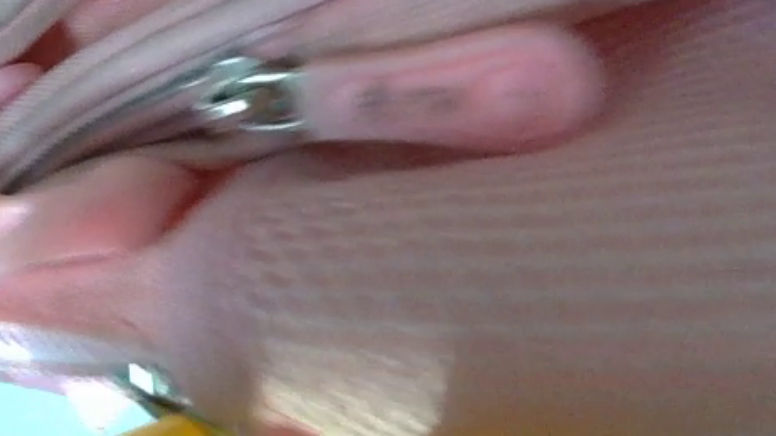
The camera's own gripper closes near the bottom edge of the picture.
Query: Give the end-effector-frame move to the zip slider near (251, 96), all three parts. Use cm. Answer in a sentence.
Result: The fingertips will meet the zip slider near (251, 96) after a gripper-frame move of 0.8cm to the left, 3.9cm up and 2.9cm forward.
